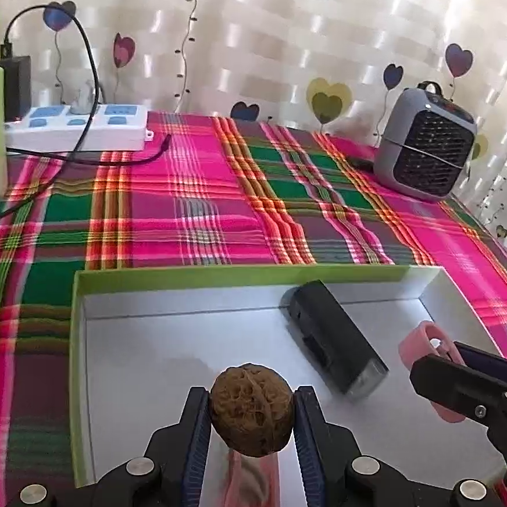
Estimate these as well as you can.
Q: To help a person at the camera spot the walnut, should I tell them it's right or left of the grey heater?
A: left
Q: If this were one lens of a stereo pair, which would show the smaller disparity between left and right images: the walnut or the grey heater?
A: the grey heater
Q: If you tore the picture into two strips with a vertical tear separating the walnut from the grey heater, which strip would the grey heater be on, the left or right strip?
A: right
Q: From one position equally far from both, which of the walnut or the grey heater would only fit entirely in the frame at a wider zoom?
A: the grey heater
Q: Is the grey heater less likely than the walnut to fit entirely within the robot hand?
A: yes
